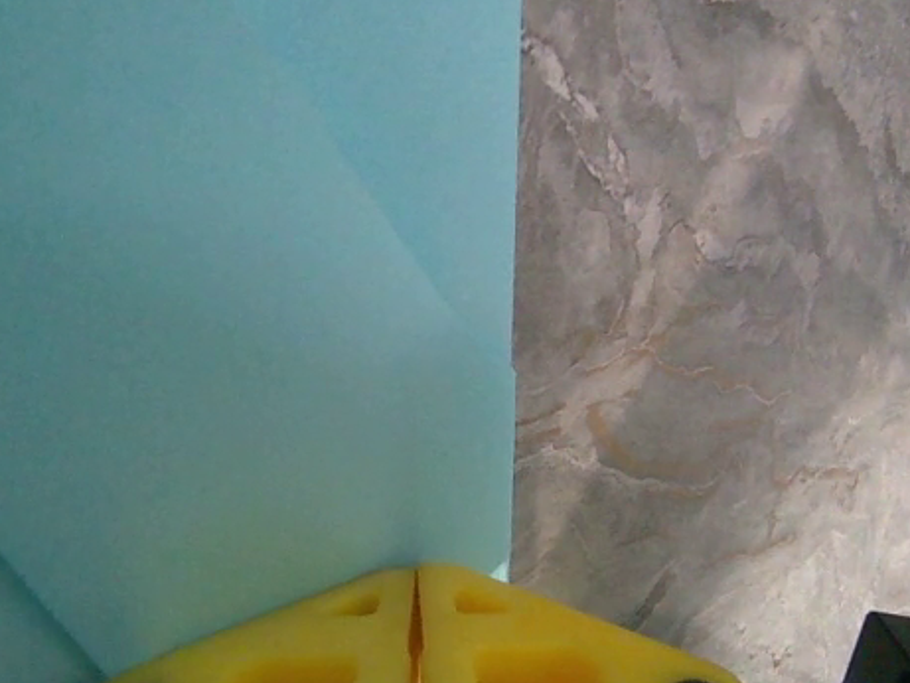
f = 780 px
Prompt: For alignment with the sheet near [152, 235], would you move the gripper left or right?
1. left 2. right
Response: 1

